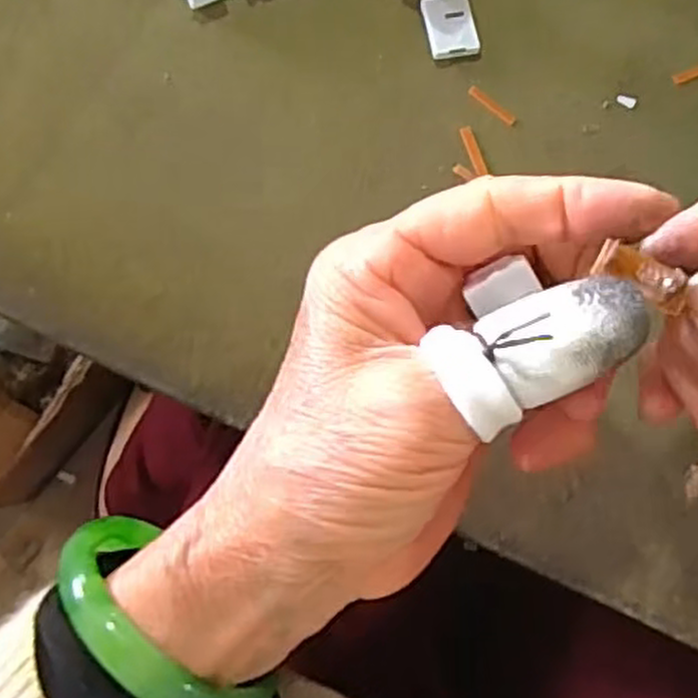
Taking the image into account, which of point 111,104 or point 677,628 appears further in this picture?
point 111,104

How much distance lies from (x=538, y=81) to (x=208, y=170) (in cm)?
13.7

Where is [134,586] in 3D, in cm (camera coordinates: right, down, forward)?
(-5.6, 6.2, 21.4)

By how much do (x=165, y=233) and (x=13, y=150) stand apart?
0.069 m

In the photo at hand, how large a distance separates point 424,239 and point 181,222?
0.457 ft

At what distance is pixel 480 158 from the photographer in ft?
0.976

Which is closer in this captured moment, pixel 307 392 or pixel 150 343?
pixel 307 392

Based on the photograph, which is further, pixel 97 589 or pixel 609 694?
pixel 609 694

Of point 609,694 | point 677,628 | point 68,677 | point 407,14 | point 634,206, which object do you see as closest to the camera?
point 634,206

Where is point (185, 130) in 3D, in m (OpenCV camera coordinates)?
(-0.065, -0.087, 0.306)

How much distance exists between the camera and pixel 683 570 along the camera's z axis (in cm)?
28.2

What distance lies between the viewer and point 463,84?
11.93 inches

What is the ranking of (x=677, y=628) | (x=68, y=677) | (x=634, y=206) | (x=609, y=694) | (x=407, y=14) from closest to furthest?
(x=634, y=206) → (x=68, y=677) → (x=677, y=628) → (x=407, y=14) → (x=609, y=694)

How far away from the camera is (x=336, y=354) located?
190 mm

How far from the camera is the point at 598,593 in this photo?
28.1 cm

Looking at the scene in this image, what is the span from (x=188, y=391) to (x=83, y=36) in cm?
15.1

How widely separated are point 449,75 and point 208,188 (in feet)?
0.350

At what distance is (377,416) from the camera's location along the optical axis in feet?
0.586

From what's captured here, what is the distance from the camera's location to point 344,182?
301 mm

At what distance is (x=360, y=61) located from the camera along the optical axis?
1.006 feet

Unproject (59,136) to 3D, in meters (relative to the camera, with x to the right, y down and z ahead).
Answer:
(-0.114, -0.084, 0.304)

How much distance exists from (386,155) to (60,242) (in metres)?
0.130

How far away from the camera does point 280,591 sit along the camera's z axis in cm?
20.1
